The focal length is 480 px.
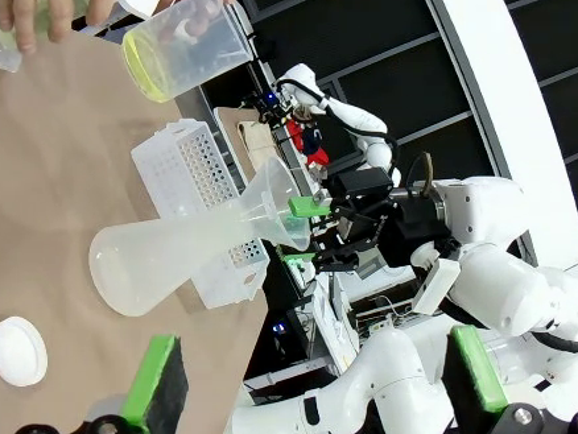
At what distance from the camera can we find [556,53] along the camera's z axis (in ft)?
11.478

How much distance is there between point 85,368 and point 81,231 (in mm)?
151

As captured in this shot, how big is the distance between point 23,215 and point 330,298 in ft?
6.717

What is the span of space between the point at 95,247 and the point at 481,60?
374.8cm

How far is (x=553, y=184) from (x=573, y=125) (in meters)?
0.567

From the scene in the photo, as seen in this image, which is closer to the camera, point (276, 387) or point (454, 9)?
point (276, 387)

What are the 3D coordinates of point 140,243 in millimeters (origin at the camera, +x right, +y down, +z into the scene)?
(-154, 27, 479)

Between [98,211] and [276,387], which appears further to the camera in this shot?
[276,387]

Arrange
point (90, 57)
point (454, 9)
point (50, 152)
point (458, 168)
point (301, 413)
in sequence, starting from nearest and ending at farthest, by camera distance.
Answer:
point (50, 152)
point (90, 57)
point (301, 413)
point (454, 9)
point (458, 168)

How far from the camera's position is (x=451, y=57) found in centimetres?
371.9

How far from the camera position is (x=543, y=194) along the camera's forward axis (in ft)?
12.265

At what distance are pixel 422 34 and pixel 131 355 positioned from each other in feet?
12.703

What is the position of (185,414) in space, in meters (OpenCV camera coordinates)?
(-0.124, 0.232, 0.521)

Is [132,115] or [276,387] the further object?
[276,387]

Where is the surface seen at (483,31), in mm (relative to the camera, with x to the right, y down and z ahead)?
(1569, -1518, 3460)

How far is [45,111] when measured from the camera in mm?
482

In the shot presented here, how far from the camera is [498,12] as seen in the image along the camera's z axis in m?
3.408

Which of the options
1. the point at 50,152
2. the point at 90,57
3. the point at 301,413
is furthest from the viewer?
the point at 301,413

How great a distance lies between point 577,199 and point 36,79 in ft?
14.592

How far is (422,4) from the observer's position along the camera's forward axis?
3.628 meters

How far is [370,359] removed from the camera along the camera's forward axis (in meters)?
0.874

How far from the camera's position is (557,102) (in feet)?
11.874

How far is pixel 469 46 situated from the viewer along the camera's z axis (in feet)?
11.505
